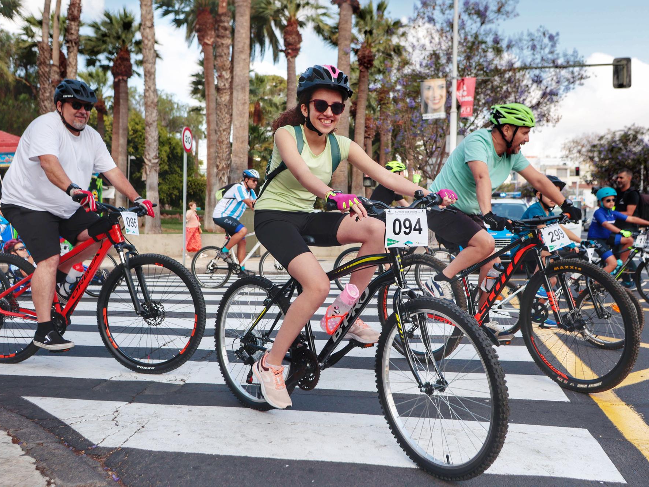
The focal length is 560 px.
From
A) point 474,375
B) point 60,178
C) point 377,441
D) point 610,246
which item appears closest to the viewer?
point 474,375

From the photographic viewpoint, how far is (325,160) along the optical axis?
3289 millimetres

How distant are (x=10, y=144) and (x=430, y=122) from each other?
1358cm

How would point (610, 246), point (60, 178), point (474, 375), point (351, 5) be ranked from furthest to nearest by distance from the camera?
1. point (351, 5)
2. point (610, 246)
3. point (60, 178)
4. point (474, 375)

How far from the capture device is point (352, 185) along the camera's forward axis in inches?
1184

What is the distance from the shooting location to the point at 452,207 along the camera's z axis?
3.90 m

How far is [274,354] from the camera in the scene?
3.11m

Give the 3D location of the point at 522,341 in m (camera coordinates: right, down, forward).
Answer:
(1.95, 0.97, 5.57)

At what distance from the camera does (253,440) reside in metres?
3.00

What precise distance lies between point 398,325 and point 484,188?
1916 millimetres

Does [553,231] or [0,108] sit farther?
[0,108]

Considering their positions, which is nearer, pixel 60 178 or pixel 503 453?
pixel 503 453

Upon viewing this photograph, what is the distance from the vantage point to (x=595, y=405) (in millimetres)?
3619

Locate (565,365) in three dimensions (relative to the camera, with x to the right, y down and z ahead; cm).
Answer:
(180, 91, 422)

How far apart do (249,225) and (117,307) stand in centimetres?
1168

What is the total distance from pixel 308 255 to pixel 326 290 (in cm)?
21

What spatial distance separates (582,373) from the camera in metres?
4.10

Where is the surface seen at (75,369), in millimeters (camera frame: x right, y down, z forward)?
(-1940, 982, 4389)

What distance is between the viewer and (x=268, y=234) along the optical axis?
3.22m

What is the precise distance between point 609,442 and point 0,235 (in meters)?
10.1

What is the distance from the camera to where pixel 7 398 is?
3.66m

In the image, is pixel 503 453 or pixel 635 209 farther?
pixel 635 209

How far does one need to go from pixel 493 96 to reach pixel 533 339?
1727 cm
